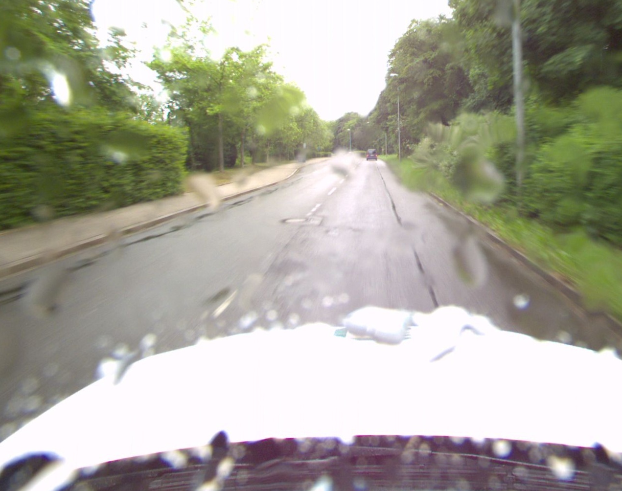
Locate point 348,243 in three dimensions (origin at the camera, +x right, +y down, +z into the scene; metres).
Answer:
(0.66, -0.05, 7.95)

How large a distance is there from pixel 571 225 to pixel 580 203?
690mm

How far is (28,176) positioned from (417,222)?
8.12 m

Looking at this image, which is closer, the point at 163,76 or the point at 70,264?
the point at 70,264

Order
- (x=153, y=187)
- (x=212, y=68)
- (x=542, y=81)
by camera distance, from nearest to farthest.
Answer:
(x=542, y=81)
(x=153, y=187)
(x=212, y=68)

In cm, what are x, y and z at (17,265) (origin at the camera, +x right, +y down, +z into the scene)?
(-410, 20, 749)

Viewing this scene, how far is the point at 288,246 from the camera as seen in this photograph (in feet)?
25.9

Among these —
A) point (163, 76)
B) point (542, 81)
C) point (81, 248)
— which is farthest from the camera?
point (163, 76)

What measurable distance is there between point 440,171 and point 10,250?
13.6 metres

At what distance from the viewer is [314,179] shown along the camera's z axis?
25962 mm

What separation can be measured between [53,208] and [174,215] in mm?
2616

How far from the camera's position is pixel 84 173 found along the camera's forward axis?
40.4ft

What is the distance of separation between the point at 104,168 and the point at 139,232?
13.2ft

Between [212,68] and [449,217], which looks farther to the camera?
[212,68]

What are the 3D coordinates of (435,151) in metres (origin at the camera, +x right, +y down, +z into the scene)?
(5.82, -4.23, 21.10)

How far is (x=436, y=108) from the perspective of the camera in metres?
34.4

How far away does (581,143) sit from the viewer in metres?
6.51

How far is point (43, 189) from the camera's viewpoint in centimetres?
1101

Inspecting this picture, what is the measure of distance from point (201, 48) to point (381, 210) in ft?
77.5

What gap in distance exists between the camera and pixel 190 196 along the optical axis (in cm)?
1741

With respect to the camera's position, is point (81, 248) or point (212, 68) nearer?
point (81, 248)

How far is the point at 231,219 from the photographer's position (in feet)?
37.6

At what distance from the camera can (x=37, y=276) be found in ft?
23.4
